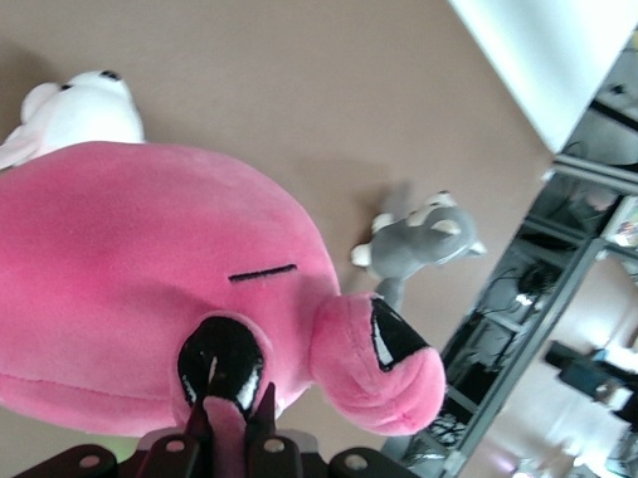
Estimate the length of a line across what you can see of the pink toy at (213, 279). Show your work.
Actual size ~ 11.4 cm
Edges: (111, 435), (277, 184)
Size in the image = sqrt((277 - 111)**2 + (435 - 184)**2) = 301 px
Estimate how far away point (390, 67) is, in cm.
77.5
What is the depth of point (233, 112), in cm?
65.1
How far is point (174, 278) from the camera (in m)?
0.169
